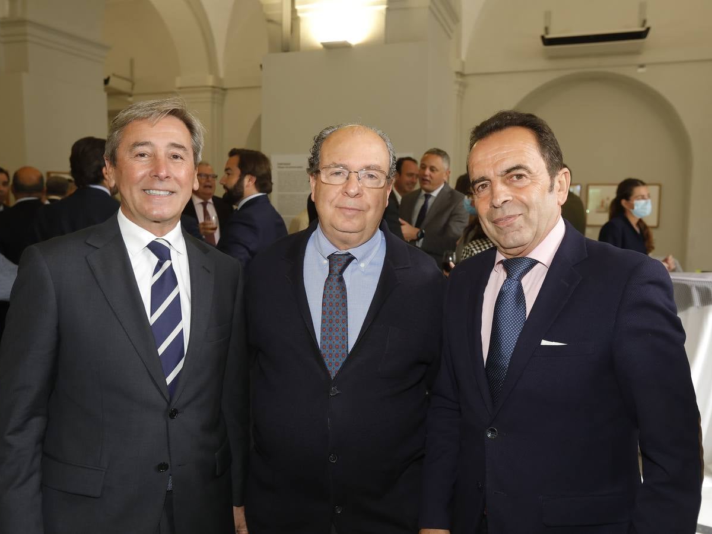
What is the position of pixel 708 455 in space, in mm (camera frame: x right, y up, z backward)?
(2414, -1294, -3770)

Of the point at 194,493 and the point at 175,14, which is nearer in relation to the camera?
the point at 194,493

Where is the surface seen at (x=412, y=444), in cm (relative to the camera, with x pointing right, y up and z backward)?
(19, -59, -183)

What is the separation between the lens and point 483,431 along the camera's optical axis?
155cm

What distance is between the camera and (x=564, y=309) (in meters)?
1.48

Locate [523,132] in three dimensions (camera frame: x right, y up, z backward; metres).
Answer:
(0.48, 0.39, -1.57)

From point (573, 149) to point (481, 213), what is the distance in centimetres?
1000

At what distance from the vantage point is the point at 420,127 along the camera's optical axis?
6.05m

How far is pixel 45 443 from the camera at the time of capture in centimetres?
153

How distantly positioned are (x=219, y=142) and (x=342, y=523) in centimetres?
1124

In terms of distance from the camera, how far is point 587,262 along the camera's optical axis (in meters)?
1.52

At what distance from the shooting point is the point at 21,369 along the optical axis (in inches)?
56.1

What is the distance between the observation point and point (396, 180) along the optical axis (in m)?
6.02

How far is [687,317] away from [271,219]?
297cm

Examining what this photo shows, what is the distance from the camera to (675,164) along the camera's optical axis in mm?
9987

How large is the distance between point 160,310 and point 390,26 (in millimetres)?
5359

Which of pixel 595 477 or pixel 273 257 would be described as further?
pixel 273 257

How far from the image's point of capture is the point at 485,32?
1017cm

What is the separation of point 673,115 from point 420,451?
10075mm

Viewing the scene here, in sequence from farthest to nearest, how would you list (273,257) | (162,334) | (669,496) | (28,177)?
(28,177)
(273,257)
(162,334)
(669,496)

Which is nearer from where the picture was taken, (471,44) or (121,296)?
(121,296)

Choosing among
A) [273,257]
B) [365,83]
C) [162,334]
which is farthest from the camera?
[365,83]

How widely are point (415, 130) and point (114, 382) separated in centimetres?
511
